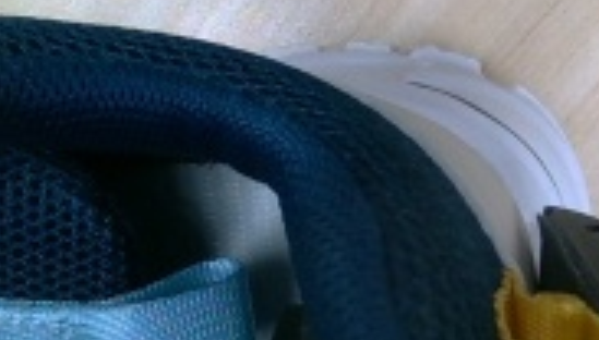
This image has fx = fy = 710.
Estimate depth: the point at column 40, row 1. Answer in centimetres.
~15.7 cm

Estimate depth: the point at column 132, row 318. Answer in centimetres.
~8.7 cm

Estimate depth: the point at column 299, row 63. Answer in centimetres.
~15.1 cm

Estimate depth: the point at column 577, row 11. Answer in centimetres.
~14.9 cm

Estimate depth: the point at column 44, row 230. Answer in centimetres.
~8.7 cm

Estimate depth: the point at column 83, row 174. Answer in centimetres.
~8.7 cm

